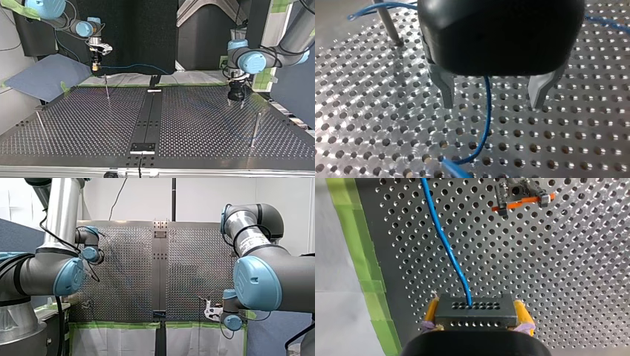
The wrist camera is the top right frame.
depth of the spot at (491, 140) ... 21 centimetres.
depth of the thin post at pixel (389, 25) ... 27 centimetres.
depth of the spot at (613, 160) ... 20 centimetres.
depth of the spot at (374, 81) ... 27 centimetres.
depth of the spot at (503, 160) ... 21 centimetres.
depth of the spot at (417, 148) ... 22 centimetres.
